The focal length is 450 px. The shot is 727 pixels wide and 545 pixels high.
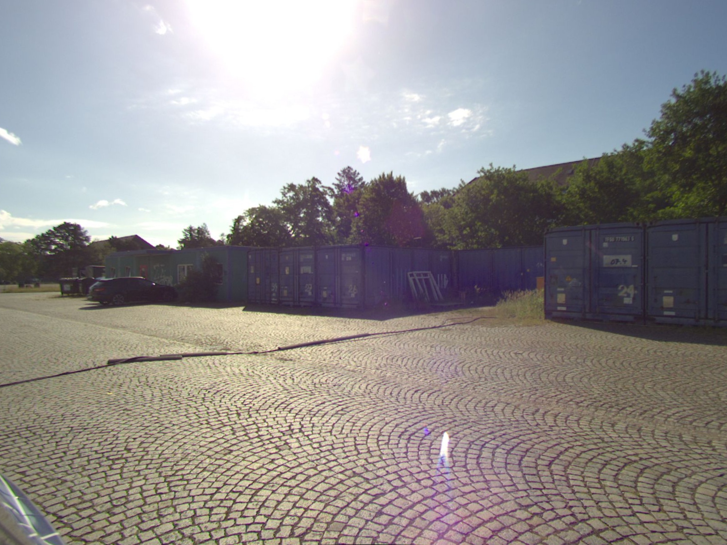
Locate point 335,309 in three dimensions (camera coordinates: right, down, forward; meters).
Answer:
(-1.13, 1.46, 18.14)

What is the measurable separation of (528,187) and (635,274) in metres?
24.6

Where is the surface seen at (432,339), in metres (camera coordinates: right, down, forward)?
(1.56, 1.49, 10.28)

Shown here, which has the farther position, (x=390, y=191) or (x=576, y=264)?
(x=390, y=191)

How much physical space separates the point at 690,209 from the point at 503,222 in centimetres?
1132

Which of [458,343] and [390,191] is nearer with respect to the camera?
[458,343]

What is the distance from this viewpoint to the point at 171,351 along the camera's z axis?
9.84 m

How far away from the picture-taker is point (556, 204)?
3341 centimetres

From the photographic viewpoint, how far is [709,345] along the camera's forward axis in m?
8.49

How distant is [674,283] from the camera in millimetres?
10850

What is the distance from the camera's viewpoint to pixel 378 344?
981 centimetres

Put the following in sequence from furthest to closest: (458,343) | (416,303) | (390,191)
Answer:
(390,191), (416,303), (458,343)

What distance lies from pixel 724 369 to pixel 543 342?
10.5 feet

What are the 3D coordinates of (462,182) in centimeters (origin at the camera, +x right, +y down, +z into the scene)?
(776, -679, 3520)

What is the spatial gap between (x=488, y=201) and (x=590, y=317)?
2213 cm

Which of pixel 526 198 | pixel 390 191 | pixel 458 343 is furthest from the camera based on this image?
pixel 390 191

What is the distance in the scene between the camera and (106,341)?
36.6 ft

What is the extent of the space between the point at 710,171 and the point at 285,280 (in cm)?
2412

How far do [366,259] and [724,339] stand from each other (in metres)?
11.5

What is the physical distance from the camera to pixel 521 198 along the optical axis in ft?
111

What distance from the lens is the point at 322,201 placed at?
55.1 metres

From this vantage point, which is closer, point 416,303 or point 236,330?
point 236,330

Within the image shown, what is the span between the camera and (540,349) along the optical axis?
852 centimetres
